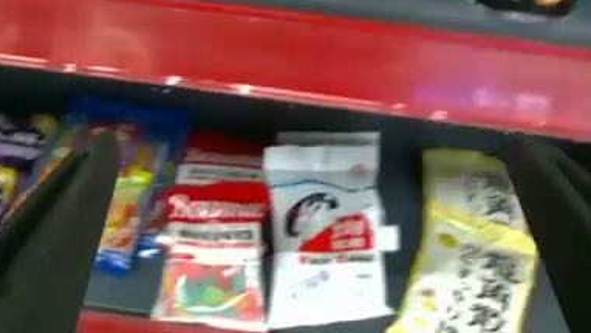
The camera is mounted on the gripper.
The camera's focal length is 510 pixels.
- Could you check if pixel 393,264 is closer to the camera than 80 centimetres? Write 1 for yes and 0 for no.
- 1
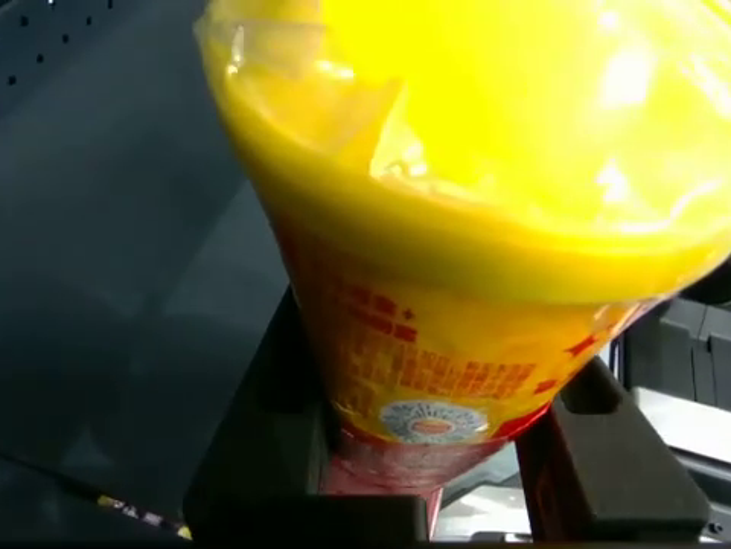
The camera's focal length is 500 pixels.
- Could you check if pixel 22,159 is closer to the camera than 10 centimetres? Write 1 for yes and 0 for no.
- 0
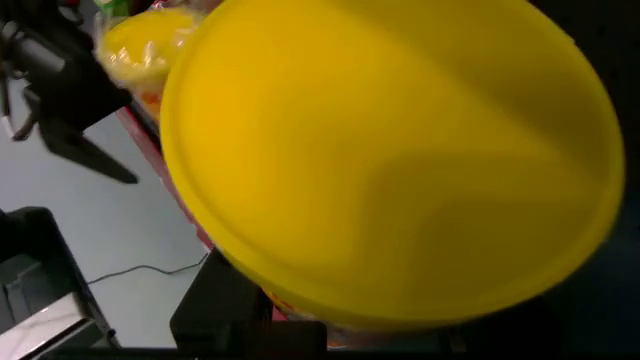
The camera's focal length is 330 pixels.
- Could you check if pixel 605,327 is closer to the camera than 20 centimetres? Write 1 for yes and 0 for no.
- 0
